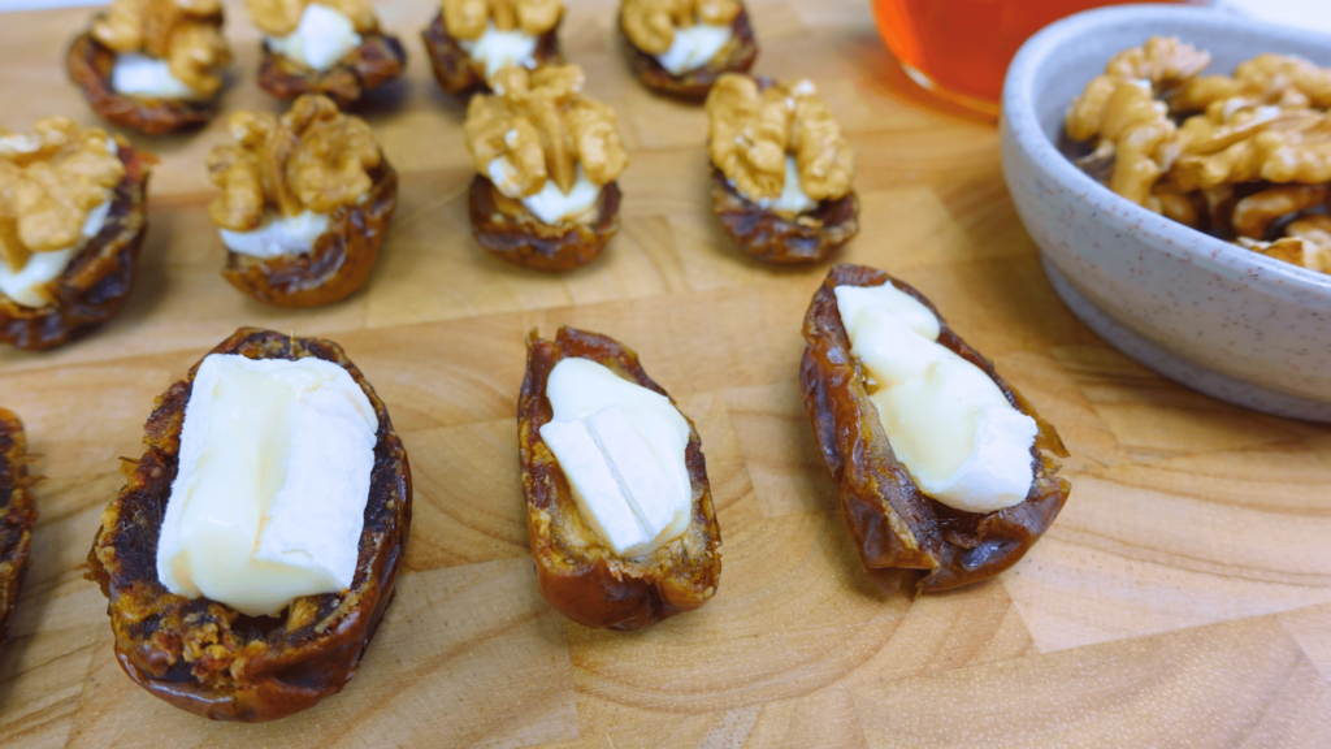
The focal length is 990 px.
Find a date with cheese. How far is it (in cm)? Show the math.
Position in the image: (256, 531)
Edge pixels: (203, 714), (312, 338)
Size in the image = √((312 - 203)² + (714 - 338)²) = 391 px
Real size ≈ 4.1 cm
Depth = focal length · real size / size in the image = 990 · 4.1 / 391 = 10.4 cm
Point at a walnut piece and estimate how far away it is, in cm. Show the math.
Position in the image: (291, 163)
Edge pixels: (208, 206), (373, 138)
Size in the image = √((373 - 208)² + (206 - 138)²) = 178 px
Real size ≈ 2.6 cm
Depth = focal length · real size / size in the image = 990 · 2.6 / 178 = 14.5 cm
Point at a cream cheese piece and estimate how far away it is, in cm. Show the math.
Position in the image: (269, 483)
Edge pixels: (234, 607), (303, 360)
Size in the image = √((303 - 234)² + (607 - 360)²) = 256 px
Real size ≈ 2.7 cm
Depth = focal length · real size / size in the image = 990 · 2.7 / 256 = 10.4 cm
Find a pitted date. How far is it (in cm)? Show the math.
Position in the image: (215, 632)
Edge pixels: (196, 711), (329, 341)
Size in the image = √((329 - 196)² + (711 - 341)²) = 393 px
Real size ≈ 4.0 cm
Depth = focal length · real size / size in the image = 990 · 4.0 / 393 = 10.1 cm
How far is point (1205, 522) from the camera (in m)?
0.129
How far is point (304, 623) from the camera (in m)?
0.101
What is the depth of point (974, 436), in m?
0.111
